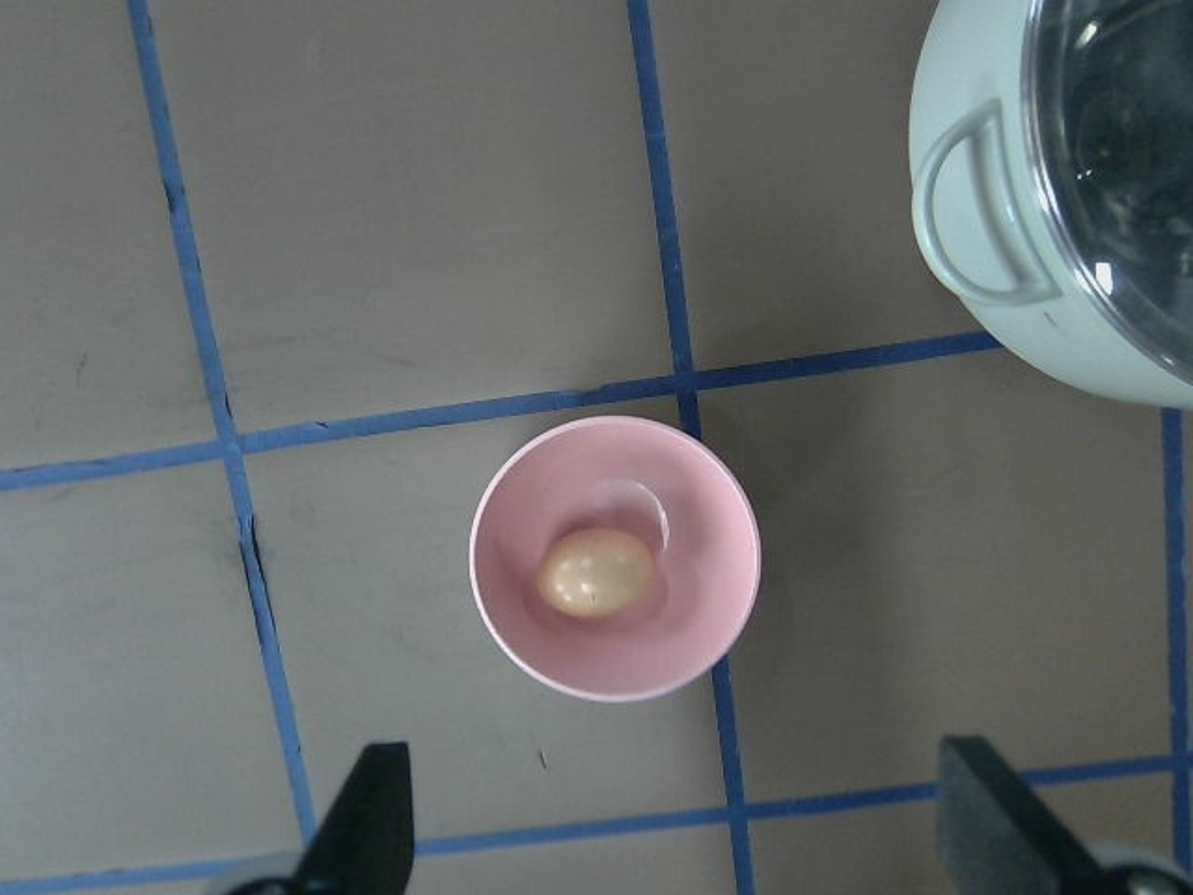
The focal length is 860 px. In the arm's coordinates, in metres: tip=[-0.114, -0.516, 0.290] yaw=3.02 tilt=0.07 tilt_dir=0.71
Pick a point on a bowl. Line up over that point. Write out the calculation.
Bowl: pixel (627, 474)
Spot straight below the gripper: (651, 479)
Gap right in the image ≈ -0.012 m
Gap up in the image ≈ 0.002 m
Image right, in the arm's axes = (cos(yaw), sin(yaw)) = (cos(3.02), sin(3.02)) = (-0.993, 0.121)
Image up, in the arm's axes = (-sin(yaw), cos(yaw)) = (-0.121, -0.993)
Move = gap right · image right + gap up · image up = -0.012 · (-0.993, 0.121) + 0.002 · (-0.121, -0.993) = (0.012, -0.003) m
New position = tip + move = (-0.114, -0.516) + (0.012, -0.003) = (-0.102, -0.519) m
Length of the move = √(0.012² + (-0.003)²) = 0.012 m
Lined up before the move (within 0.02 m)? 0.012 < 0.02, so yes
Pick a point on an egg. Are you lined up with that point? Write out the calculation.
Egg: pixel (599, 569)
Spot straight below the gripper: (651, 479)
Gap right in the image ≈ -0.026 m
Gap up in the image ≈ -0.040 m
Image right, in the arm's axes = (cos(yaw), sin(yaw)) = (cos(3.02), sin(3.02)) = (-0.993, 0.121)
Image up, in the arm's axes = (-sin(yaw), cos(yaw)) = (-0.121, -0.993)
Move = gap right · image right + gap up · image up = -0.026 · (-0.993, 0.121) + (-0.040) · (-0.121, -0.993) = (0.031, 0.037) m
New position = tip + move = (-0.114, -0.516) + (0.031, 0.037) = (-0.083, -0.479) m
Length of the move = √(0.031² + 0.037²) = 0.048 m
Lined up (within 0.02 m)? 0.048 ≥ 0.02, so no
